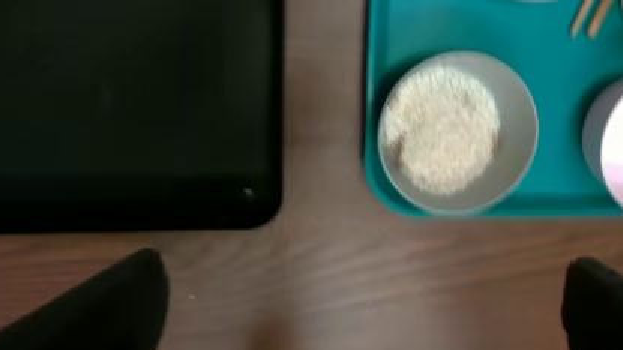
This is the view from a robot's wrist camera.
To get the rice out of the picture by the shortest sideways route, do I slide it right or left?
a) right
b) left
a

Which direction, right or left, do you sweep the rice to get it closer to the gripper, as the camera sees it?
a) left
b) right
a

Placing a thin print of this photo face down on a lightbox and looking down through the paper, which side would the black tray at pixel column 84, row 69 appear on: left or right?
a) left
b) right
b

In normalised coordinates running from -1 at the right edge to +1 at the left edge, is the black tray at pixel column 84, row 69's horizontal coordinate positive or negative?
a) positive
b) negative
a

